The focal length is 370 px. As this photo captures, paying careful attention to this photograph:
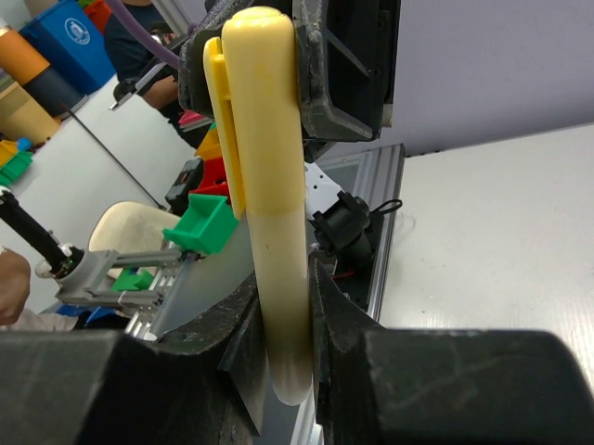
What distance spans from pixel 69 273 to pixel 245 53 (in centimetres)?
105.7

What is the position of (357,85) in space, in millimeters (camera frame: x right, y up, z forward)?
(20, 49, 132)

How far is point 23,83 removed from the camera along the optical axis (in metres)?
2.07

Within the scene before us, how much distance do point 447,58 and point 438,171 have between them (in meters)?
0.20

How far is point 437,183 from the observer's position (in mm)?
684

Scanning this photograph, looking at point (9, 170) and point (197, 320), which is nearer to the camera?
point (197, 320)

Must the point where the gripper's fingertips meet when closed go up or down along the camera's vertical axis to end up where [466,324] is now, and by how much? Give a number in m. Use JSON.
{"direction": "down", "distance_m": 0.123}

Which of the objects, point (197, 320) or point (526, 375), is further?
point (197, 320)

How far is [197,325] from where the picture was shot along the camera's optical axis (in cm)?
8.0

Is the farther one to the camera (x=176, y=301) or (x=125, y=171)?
(x=125, y=171)

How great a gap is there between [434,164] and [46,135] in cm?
224.7

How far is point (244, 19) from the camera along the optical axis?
0.218 feet

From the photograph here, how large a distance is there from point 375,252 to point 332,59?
53.9cm

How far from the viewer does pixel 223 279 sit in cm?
78.5

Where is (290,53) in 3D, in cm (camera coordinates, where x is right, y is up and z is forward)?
(-0.3, 3.3, 7.1)

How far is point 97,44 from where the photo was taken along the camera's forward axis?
2.34m

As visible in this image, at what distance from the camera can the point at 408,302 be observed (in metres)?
0.56

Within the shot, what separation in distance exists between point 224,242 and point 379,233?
37.8 centimetres

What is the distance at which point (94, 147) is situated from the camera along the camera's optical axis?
2257 millimetres

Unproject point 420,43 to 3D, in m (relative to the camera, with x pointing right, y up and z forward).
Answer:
(0.201, 0.306, 0.623)

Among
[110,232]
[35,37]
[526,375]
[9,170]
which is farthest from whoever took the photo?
[35,37]

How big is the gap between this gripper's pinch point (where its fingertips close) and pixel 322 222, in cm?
38.5

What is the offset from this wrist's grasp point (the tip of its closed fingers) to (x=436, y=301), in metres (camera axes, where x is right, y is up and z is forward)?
(0.200, -0.101, 0.384)

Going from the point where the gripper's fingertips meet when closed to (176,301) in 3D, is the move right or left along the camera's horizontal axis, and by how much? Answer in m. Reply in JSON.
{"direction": "left", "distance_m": 0.278}

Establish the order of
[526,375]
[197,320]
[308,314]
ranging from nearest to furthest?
[526,375]
[197,320]
[308,314]

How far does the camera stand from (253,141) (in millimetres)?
76

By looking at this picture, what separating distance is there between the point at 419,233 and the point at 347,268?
0.456 ft
